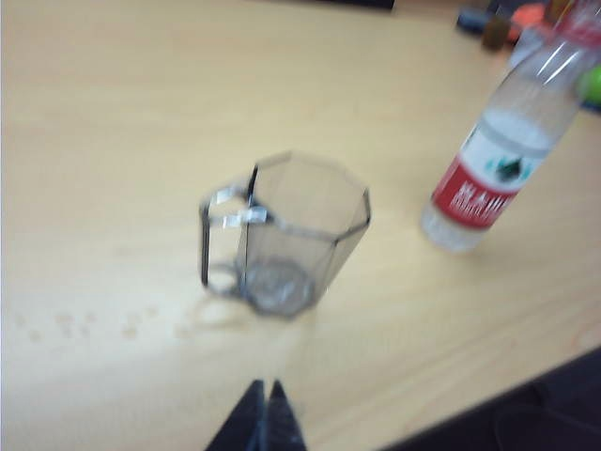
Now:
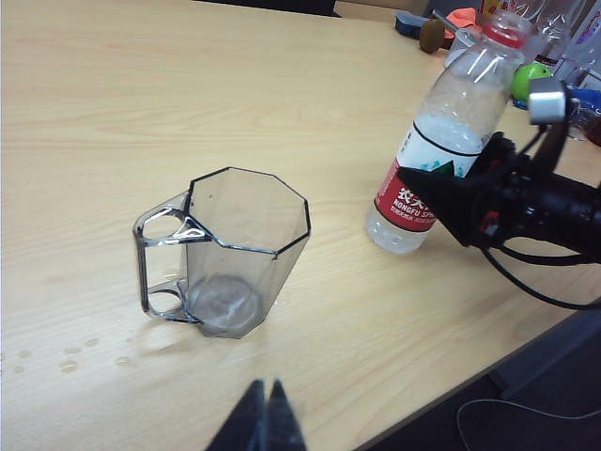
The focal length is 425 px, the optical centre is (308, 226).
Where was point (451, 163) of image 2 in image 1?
[517, 161]
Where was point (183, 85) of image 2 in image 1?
[244, 77]
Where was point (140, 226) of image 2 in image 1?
[205, 202]
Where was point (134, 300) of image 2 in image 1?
[193, 276]
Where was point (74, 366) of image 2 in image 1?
[136, 333]
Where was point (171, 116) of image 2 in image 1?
[232, 107]
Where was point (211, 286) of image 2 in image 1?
[267, 267]
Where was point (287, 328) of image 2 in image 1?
[337, 315]
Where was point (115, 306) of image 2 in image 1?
[175, 281]
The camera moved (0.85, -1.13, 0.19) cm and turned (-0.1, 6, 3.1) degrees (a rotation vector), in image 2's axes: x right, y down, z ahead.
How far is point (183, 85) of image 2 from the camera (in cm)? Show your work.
In image 1: (244, 77)
Lens distortion: small
With the camera's turn undone = (244, 77) rotated by (0.1, -6, -3.1) degrees = (189, 78)
Disparity in y = 78 - 85 = -7 px, too small to triangulate
Depth by eye ~ 59.8 cm
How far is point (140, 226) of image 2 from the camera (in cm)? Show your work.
In image 1: (205, 202)
Lens distortion: small
With the camera's turn undone = (205, 202) rotated by (0.1, -6, -3.1) degrees = (155, 207)
Disparity in y = 207 - 226 = -19 px
Pixels from centre = 207 - 226 = -19 px
Depth = (focal length * move down - pixels from centre * move ahead) / disparity = (425 * (-1.13) - (-19) * 0.19) / (-19) = (-480.25 - (-3.61)) / (-19) = -476.64 / (-19) = 25.1 cm
